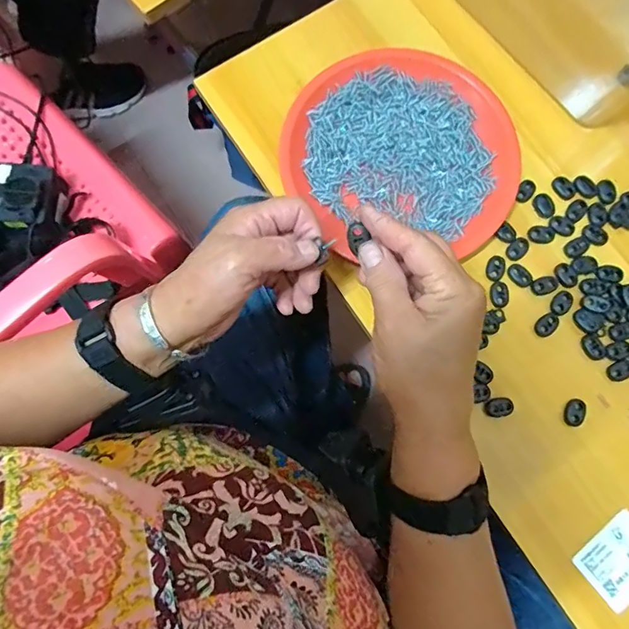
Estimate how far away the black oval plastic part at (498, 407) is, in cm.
37.0
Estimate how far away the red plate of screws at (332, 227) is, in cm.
39.9
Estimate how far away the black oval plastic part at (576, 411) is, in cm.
37.1
